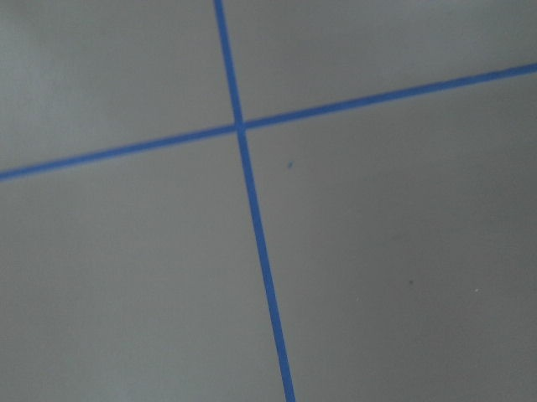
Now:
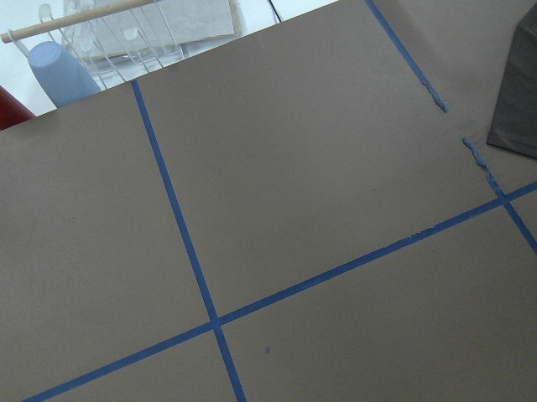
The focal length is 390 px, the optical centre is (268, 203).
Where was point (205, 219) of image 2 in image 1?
[247, 11]
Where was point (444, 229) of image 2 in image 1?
[514, 75]
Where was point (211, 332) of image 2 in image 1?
[234, 133]
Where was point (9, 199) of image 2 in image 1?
out of view
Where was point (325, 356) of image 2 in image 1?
[349, 180]
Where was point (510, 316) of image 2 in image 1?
out of view
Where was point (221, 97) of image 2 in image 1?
out of view
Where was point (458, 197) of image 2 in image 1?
out of view
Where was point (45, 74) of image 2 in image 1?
out of view
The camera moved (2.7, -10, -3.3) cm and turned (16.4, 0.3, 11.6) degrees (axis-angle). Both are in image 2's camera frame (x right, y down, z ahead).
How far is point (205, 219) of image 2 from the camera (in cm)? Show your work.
In image 1: (247, 11)
Lens distortion: small
With the camera's turn undone = (247, 11) rotated by (-16.4, -0.3, -11.6) degrees = (223, 142)
Disparity in y = 142 - 219 = -77 px
Pixels from centre = 142 - 203 = -61 px
Depth = (focal length × move down - pixels from centre × move ahead) / disparity = (390 × (-10) - (-61) × (-3.3)) / (-77) = (-3900 - 201.3) / (-77) = -4101.3 / (-77) = 53.3 cm
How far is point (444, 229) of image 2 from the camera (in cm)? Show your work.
In image 1: (514, 75)
Lens distortion: small
With the camera's turn undone = (514, 75) rotated by (-16.4, -0.3, -11.6) degrees = (477, 148)
Disparity in y = 148 - 229 = -81 px
Pixels from centre = 148 - 203 = -55 px
Depth = (focal length × move down - pixels from centre × move ahead) / disparity = (390 × (-10) - (-55) × (-3.3)) / (-81) = (-3900 - 181.5) / (-81) = -4081.5 / (-81) = 50.4 cm
